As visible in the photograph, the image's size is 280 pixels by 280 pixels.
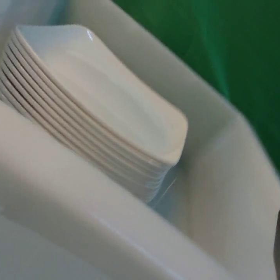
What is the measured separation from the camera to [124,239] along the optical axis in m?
0.14

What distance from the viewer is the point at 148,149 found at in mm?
381

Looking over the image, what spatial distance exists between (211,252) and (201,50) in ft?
1.18

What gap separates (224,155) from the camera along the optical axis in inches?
23.25

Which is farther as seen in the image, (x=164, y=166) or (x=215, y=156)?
(x=215, y=156)

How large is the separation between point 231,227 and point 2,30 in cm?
35.6

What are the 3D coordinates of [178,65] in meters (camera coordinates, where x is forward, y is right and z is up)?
(0.612, 0.067, 0.130)

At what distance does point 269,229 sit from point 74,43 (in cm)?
35.5

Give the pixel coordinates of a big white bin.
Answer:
(37, 166)

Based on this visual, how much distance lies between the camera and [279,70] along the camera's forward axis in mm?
632

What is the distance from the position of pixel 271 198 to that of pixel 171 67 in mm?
297

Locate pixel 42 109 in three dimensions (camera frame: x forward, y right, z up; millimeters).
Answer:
(370, -99, 31)

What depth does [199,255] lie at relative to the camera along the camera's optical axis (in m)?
0.16

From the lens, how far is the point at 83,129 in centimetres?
37.0

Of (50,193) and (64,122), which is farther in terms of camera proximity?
(64,122)

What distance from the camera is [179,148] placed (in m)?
0.47

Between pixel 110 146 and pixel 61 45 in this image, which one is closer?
pixel 110 146

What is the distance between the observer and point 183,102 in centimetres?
63.4
